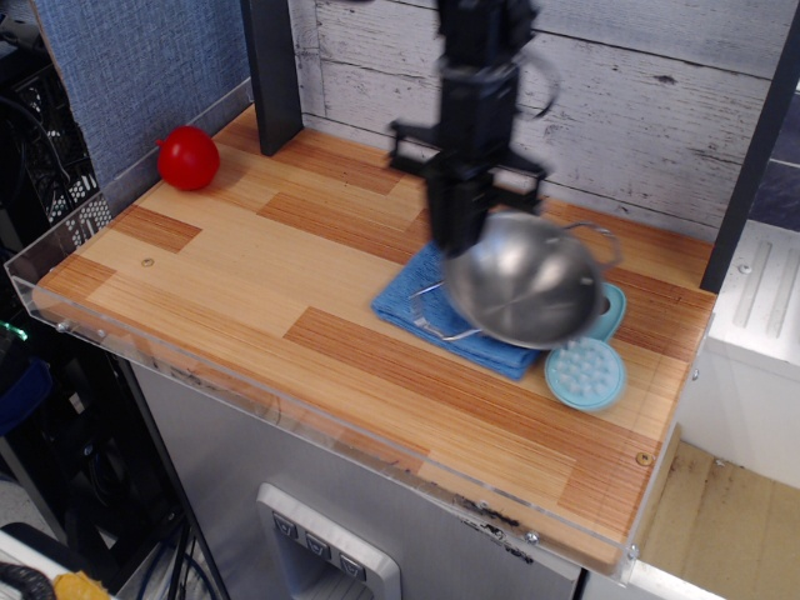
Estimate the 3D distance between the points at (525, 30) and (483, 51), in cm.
2.9
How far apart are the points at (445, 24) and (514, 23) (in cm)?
3.6
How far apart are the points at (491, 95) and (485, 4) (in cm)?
4.7
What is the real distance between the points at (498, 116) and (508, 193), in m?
0.04
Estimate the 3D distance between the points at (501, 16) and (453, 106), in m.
0.05
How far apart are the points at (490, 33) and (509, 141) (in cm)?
7.2
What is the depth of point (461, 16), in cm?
38.5
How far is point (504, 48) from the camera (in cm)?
39.4
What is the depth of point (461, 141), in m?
0.42
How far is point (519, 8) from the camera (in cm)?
37.9
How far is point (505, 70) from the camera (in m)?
0.40
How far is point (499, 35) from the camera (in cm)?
38.7
